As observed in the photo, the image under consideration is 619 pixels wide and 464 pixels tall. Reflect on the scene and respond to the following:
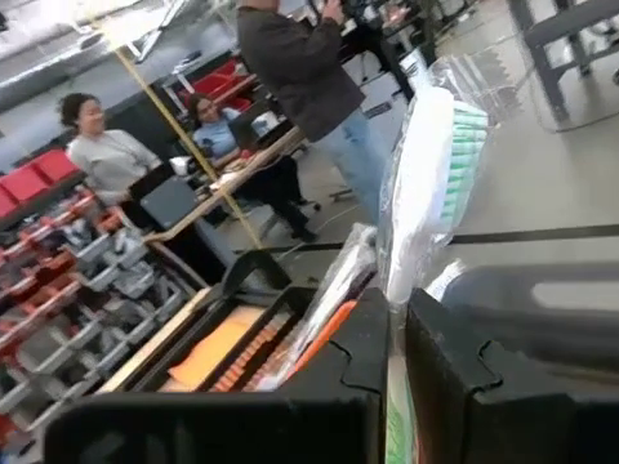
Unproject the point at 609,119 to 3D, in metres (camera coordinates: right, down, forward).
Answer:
(1.542, -0.582, 1.987)

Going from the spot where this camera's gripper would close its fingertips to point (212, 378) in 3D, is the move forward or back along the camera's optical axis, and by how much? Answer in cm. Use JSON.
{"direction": "forward", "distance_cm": 27.4}

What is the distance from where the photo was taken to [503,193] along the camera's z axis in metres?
2.043

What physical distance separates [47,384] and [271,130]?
1.734m

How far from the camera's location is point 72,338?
1907 mm

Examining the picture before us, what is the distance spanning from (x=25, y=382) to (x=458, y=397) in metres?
2.194

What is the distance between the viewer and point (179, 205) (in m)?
2.124

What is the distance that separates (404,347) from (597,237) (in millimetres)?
1679

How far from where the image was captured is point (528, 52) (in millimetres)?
2194

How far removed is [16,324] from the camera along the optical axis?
1854 mm

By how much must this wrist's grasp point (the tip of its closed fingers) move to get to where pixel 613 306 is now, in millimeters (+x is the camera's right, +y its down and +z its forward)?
(124, 17, 77)

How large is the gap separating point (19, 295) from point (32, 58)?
3.528 meters

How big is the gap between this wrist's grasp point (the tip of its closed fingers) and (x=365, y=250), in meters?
0.234

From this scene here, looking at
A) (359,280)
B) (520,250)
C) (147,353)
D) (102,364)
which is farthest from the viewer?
(102,364)

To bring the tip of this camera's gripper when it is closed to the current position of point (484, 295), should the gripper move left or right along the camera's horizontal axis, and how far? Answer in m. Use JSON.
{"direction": "right", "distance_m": 0.079}

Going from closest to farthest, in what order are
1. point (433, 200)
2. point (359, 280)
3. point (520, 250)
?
1. point (433, 200)
2. point (359, 280)
3. point (520, 250)

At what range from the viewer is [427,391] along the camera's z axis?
0.076m

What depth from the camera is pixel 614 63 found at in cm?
242.7

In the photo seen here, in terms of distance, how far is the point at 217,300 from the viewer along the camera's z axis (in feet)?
2.063

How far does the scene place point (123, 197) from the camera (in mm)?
2118

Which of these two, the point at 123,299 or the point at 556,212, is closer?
the point at 556,212

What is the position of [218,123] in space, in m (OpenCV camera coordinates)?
(-0.620, -0.756, 2.968)

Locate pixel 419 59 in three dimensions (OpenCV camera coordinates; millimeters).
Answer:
(608, -945, 2234)

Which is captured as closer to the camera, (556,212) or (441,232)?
(441,232)

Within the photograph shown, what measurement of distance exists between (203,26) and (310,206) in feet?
10.315

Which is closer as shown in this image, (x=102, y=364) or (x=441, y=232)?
(x=441, y=232)

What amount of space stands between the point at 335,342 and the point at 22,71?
535.7cm
